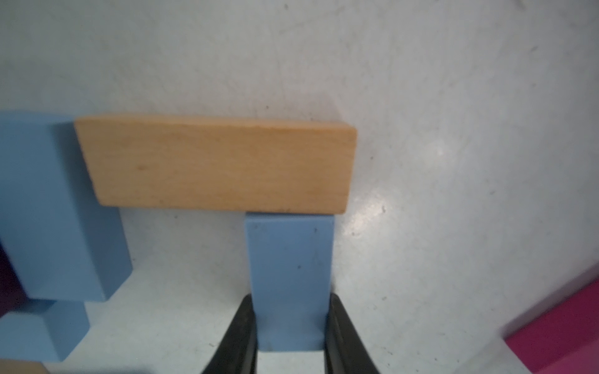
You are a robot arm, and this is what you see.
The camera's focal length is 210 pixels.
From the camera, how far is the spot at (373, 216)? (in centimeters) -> 8.3 centimeters
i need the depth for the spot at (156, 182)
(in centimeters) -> 6.1 centimeters
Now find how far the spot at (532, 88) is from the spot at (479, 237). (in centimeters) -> 5.2 centimeters
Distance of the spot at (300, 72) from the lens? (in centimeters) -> 6.4 centimeters
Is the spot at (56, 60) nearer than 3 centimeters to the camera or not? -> no
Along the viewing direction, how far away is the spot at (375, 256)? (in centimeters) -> 9.0 centimeters
